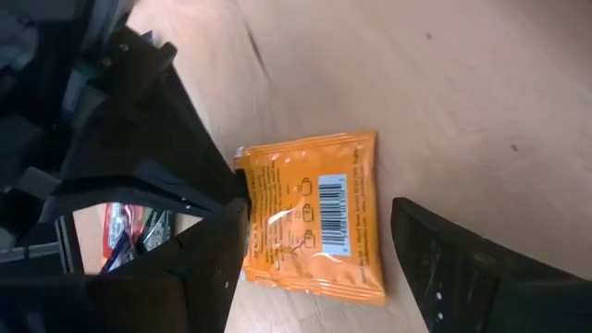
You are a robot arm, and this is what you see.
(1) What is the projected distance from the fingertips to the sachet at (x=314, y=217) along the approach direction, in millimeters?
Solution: I'd say 8mm.
